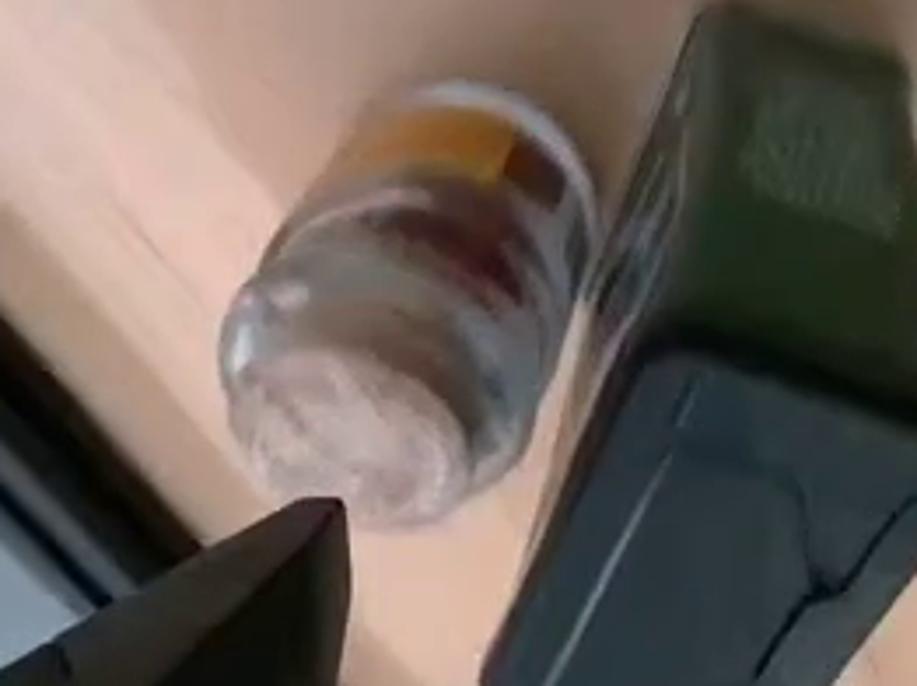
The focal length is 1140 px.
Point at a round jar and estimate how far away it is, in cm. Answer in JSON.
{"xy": [404, 302], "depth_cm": 12.8}
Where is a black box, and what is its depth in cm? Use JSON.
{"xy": [743, 414], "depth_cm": 9.2}
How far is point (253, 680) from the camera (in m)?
0.08
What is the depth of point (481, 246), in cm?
13.8
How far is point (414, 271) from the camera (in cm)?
13.1
